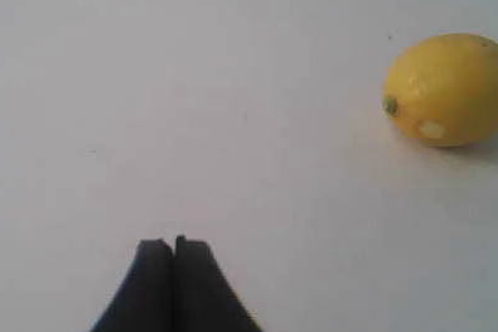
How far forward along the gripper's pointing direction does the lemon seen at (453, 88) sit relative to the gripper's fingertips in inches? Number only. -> 6.8
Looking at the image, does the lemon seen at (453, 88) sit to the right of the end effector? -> Yes.
